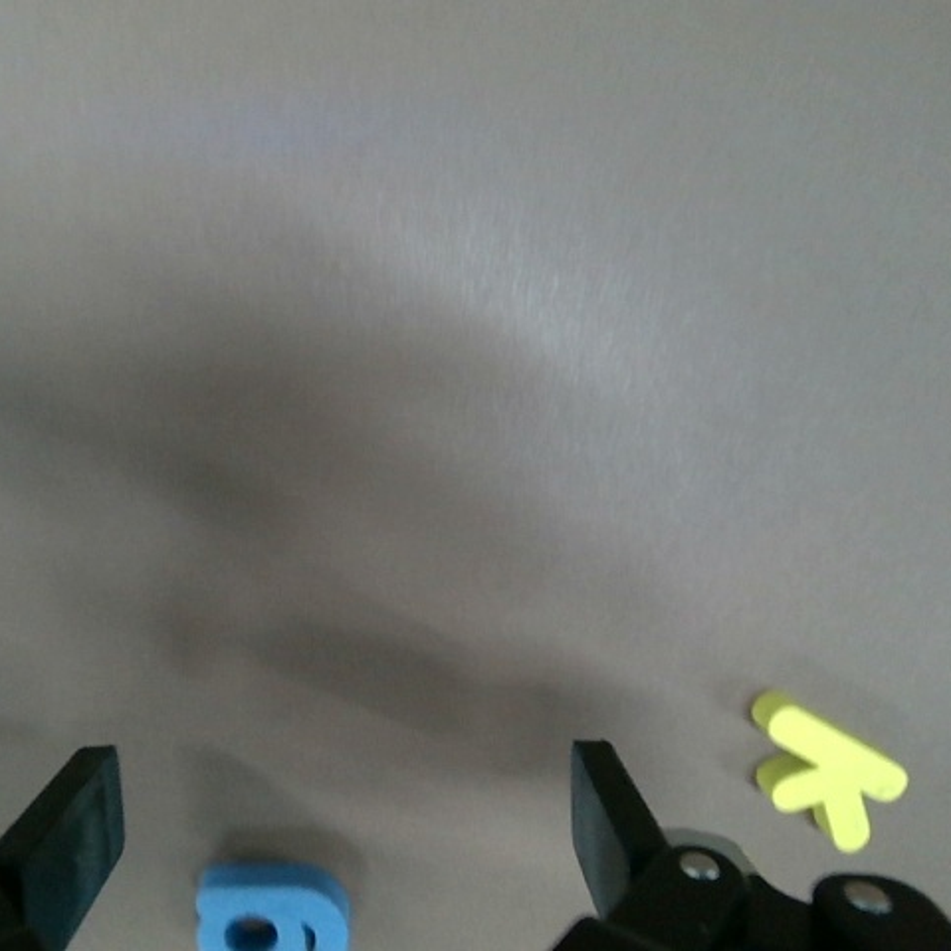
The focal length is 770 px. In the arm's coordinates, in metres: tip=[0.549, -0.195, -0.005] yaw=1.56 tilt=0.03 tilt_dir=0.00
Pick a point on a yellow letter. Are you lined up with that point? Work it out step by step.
Yellow letter: pixel (829, 765)
Going straight down, the gripper lands at: (350, 742)
Gap right in the image ~ 0.104 m
Gap up in the image ~ -0.005 m
Image right, in the arm's axes = (cos(yaw), sin(yaw)) = (cos(1.56), sin(1.56)) = (0.011, 1.000)
Image up, in the arm's axes = (-sin(yaw), cos(yaw)) = (-1.000, 0.011)
Move = gap right * image right + gap up * image up = 0.104 * (0.011, 1.000) + (-0.005) * (-1.000, 0.011) = (0.006, 0.104) m
Target = tip + move = (0.549, -0.195) + (0.006, 0.104) = (0.555, -0.091) m
Length of the move = sqrt(0.006**2 + 0.104**2) = 0.104 m
Lined up (within 0.02 m)? 0.104 >= 0.02, so no
